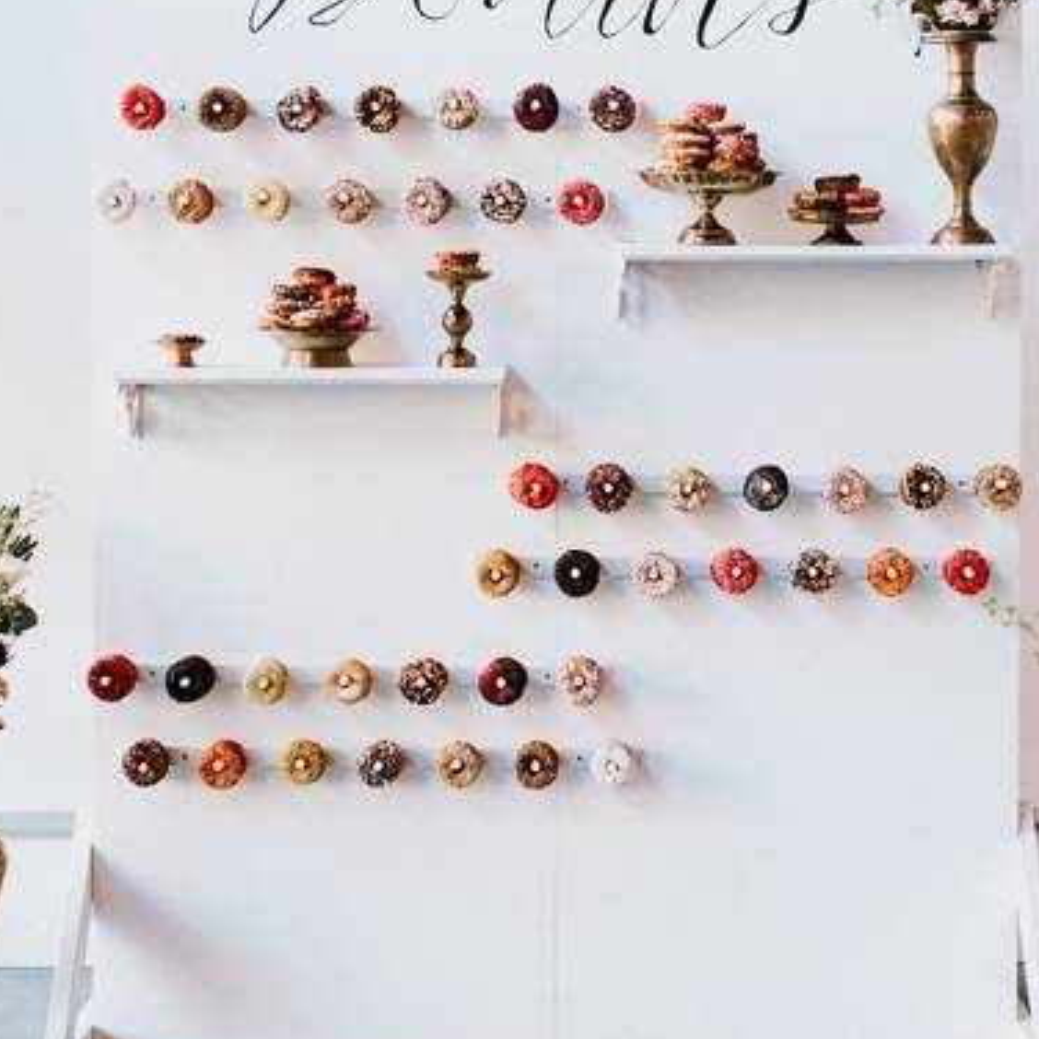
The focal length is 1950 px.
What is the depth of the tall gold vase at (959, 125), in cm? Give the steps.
Opposite edges: (963, 29), (963, 247)
Real span ~ 40.9 cm
Apparent span = 247 - 29 = 218 px
Distance from the camera = focal length * real span / apparent span = 1950 * 40.9 / 218 = 365.8 cm
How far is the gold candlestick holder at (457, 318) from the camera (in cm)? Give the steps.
Opposite edges: (458, 252), (457, 370)
Real span ~ 22.2 cm
Apparent span = sqrt((458 - 457)**2 + (370 - 252)**2) = 118 px
Distance from the camera = focal length * real span / apparent span = 1950 * 22.2 / 118 = 366.9 cm
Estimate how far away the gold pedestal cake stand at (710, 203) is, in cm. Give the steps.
Opposite edges: (640, 176), (772, 184)
Real span ~ 24.8 cm
Apparent span = sqrt((772 - 640)**2 + (184 - 176)**2) = 132 px
Distance from the camera = focal length * real span / apparent span = 1950 * 24.8 / 132 = 366.4 cm
